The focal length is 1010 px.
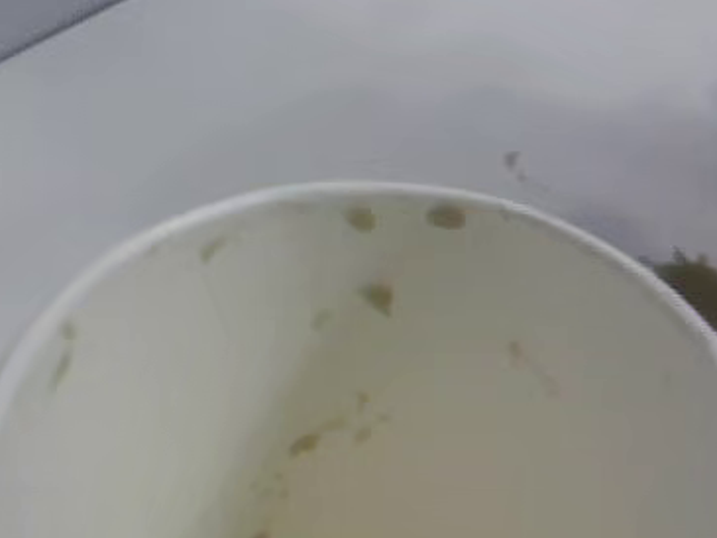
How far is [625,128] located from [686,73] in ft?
0.153

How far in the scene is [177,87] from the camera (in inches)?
14.30

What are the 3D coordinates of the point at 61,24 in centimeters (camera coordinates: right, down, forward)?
(-10.9, -9.0, 38.0)

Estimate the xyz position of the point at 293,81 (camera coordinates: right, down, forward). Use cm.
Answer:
(-2.3, -6.8, 37.0)

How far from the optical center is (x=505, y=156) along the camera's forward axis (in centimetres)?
34.7

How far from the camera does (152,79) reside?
36.5 cm

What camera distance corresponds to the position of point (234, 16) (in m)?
0.393

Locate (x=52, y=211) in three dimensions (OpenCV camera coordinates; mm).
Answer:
(-94, -18, 316)

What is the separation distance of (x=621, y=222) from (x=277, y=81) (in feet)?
0.435

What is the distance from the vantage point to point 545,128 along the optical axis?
0.359 meters

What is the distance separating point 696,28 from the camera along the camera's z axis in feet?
1.346

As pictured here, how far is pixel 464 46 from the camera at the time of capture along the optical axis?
391 mm

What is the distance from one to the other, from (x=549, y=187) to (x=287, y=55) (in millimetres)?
113

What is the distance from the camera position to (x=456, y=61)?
15.10 inches

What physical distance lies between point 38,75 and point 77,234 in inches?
3.21

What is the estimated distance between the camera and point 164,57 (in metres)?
0.374

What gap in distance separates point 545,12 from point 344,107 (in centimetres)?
10.4
